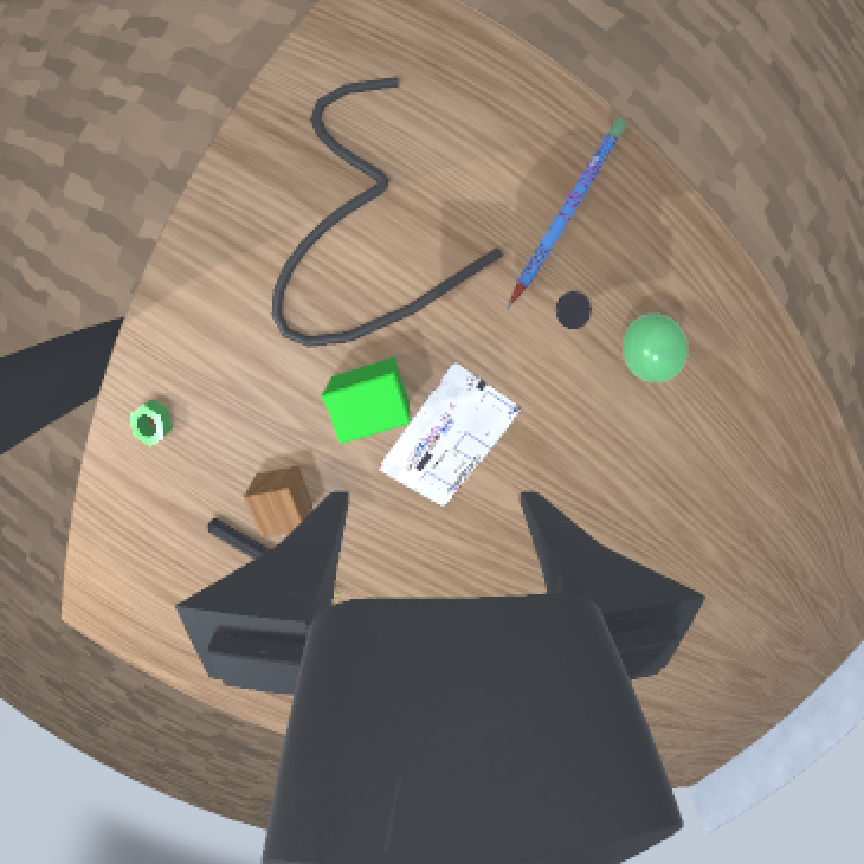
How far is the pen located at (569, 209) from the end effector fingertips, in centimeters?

18.3 cm.

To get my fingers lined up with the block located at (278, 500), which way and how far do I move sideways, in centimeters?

8.9 cm left.

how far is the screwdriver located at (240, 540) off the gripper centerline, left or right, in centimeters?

13.1 cm left.

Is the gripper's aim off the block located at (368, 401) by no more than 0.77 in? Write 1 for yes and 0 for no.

0

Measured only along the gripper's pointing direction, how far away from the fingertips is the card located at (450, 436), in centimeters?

12.1 cm.

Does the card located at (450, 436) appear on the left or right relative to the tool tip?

Right.

